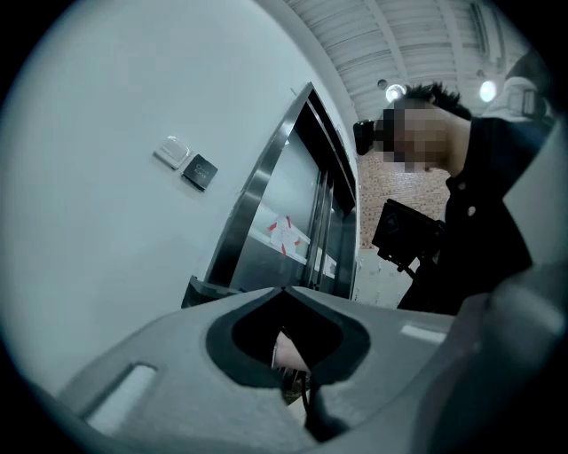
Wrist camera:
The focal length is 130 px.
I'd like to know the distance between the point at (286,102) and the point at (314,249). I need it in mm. 1284
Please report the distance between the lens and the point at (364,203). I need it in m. 2.866
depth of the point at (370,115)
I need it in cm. 332.5
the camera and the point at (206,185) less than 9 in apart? No.
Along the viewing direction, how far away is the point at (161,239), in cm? 27.6
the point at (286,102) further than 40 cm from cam Yes.
